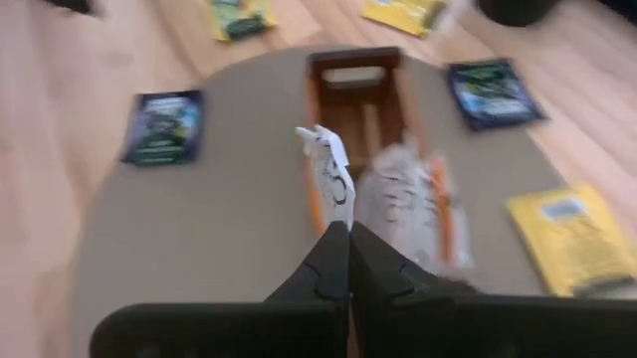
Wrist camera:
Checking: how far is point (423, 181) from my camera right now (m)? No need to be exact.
0.17 m

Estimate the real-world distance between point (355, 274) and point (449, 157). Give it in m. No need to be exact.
0.21 m

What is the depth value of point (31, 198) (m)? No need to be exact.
0.27 m

